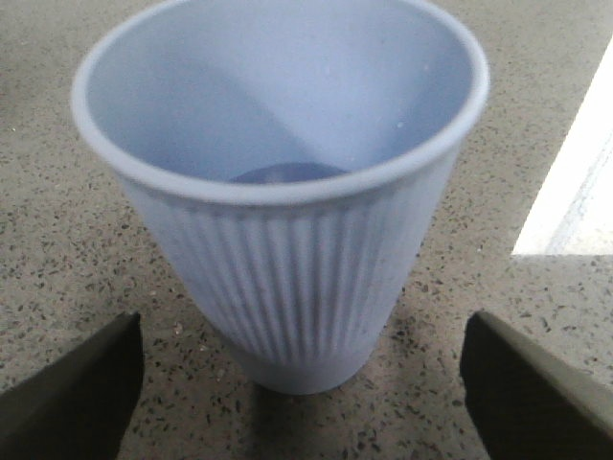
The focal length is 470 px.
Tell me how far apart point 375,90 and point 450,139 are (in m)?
0.059

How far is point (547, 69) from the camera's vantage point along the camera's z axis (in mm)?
294

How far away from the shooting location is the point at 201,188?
0.072 meters

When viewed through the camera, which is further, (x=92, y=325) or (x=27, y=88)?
(x=27, y=88)

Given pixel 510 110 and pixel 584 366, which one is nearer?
pixel 584 366

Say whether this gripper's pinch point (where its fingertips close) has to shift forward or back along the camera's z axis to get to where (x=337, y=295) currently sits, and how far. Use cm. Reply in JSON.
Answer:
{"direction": "back", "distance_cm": 1.8}

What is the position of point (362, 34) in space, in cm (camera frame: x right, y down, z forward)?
(1.4, -4.9, 12.5)

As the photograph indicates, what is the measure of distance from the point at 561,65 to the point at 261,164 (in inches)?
9.34

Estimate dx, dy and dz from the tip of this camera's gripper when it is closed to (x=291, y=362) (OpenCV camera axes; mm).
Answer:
(-6, 7, 11)

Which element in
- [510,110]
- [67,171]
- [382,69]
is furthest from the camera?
[510,110]

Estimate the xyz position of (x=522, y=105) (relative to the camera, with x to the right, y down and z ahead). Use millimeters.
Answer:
(121, -65, 269)

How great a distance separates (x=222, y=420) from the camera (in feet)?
0.503

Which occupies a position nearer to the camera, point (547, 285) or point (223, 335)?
point (223, 335)

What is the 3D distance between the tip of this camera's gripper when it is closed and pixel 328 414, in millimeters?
49

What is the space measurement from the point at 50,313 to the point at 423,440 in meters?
0.144

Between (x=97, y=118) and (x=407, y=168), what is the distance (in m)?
0.059

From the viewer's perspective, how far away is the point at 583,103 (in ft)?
0.881

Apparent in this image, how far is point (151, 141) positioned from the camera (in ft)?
0.386

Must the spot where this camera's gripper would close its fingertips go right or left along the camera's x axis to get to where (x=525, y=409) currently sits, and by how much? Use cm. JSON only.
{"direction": "right", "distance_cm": 4.0}

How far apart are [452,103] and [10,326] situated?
17.7cm

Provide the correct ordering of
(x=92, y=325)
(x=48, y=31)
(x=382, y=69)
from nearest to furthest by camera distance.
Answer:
(x=382, y=69)
(x=92, y=325)
(x=48, y=31)

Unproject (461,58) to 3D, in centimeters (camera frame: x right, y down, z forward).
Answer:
(3.2, -3.4, 9.9)

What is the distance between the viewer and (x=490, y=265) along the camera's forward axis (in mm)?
193

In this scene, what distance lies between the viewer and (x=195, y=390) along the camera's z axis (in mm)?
160

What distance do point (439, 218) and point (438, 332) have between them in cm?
5.7

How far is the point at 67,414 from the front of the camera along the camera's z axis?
0.262 feet

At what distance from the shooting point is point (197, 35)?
0.125m
